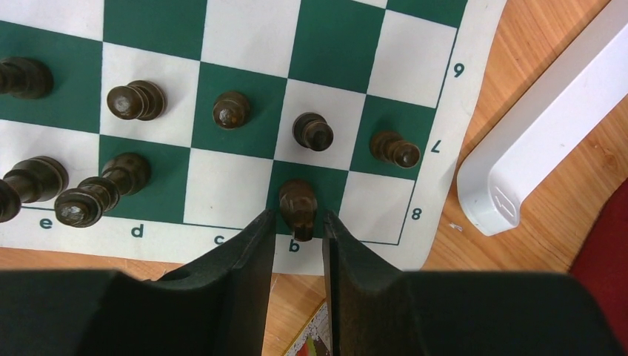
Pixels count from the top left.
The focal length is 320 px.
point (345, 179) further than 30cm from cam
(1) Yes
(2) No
2
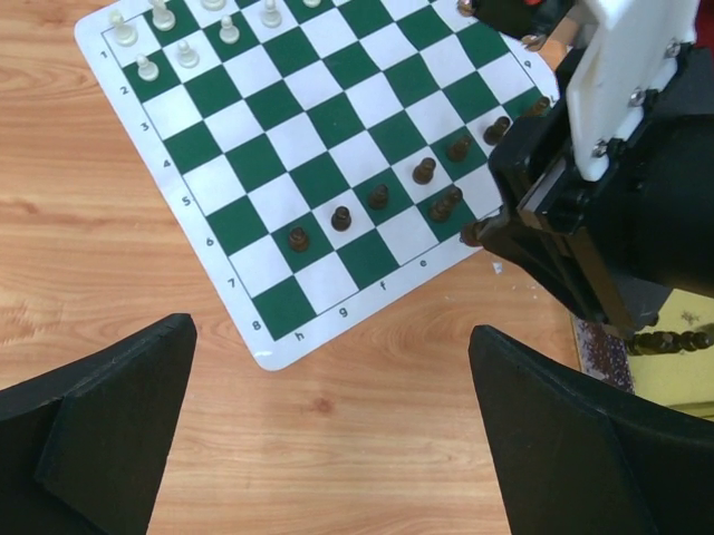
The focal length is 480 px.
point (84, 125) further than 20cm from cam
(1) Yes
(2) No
1
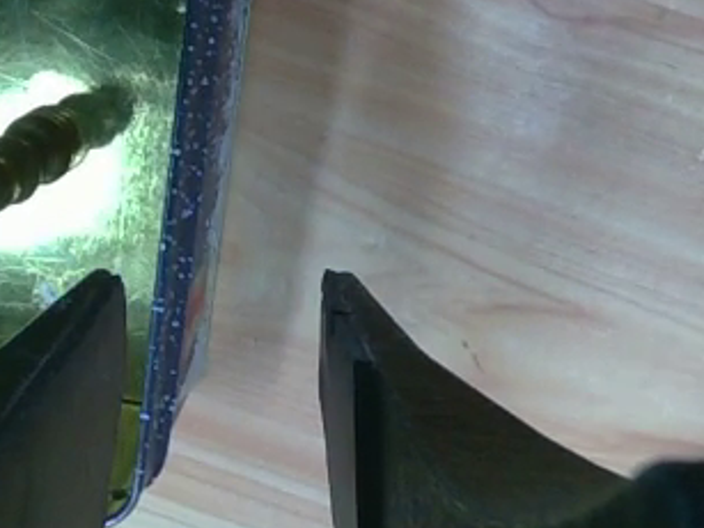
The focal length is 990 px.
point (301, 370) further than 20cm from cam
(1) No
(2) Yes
2
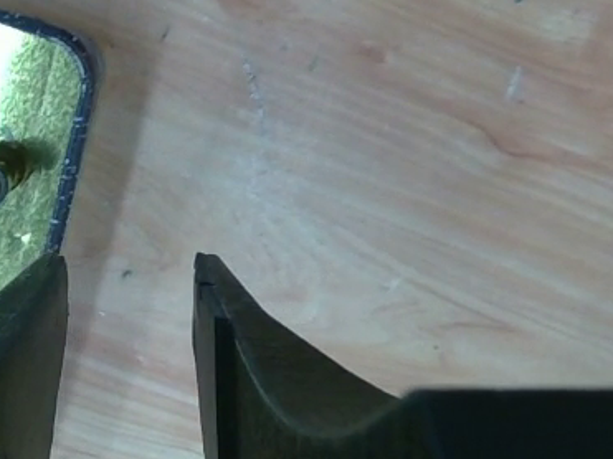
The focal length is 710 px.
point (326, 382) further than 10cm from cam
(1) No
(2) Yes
1
